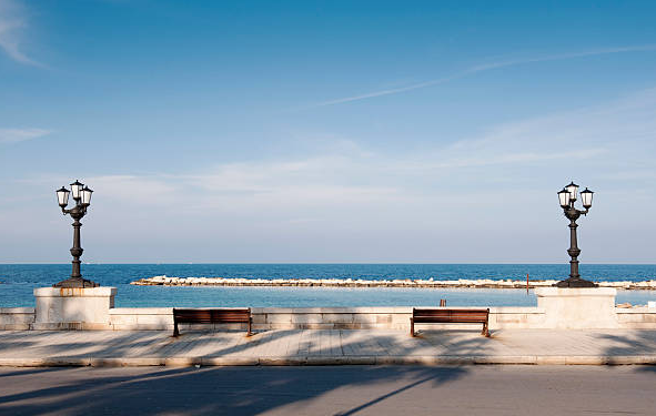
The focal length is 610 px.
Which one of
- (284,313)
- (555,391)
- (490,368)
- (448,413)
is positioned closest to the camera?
(448,413)

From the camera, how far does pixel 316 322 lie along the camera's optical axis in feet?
54.0

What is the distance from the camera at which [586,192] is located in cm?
1808

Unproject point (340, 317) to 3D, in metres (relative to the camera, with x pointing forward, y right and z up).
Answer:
(16.49, 0.33, -2.95)

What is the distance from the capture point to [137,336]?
15046 mm

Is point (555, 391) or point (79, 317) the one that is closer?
point (555, 391)

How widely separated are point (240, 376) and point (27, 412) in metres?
3.71

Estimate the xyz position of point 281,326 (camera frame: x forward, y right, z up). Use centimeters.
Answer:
(1642, -124, -317)

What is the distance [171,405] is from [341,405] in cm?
236

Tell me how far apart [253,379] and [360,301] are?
43382 millimetres

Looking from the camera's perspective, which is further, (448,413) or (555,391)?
(555,391)

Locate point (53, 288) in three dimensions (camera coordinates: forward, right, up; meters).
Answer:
(16.13, -7.20, -2.13)

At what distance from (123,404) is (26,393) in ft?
6.19

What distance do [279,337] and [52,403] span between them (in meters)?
6.73

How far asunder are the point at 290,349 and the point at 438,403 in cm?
496

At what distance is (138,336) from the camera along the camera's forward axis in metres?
15.0

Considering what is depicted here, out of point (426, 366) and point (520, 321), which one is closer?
point (426, 366)

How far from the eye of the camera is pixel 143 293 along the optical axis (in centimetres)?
7139

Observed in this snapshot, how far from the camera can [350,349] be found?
1314 centimetres

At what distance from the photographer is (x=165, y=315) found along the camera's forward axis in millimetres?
16319

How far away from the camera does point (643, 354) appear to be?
12.6 m

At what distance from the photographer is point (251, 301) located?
182 feet

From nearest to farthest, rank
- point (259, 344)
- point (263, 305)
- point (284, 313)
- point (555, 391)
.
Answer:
point (555, 391) → point (259, 344) → point (284, 313) → point (263, 305)
